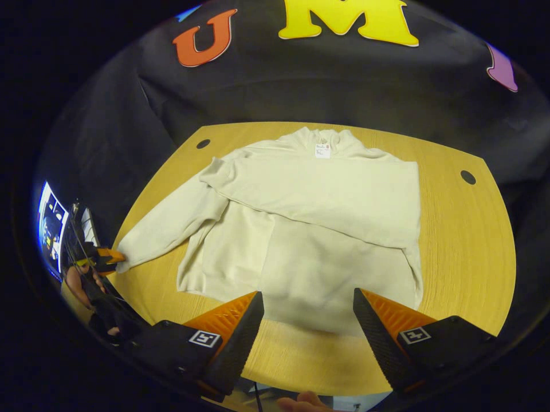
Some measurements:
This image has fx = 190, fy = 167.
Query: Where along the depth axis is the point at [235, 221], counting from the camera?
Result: Looks like 0.35 meters.
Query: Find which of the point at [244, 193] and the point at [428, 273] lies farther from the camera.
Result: The point at [244, 193] is the more distant one.
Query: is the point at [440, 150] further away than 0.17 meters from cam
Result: Yes.
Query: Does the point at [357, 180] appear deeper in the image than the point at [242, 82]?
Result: No.
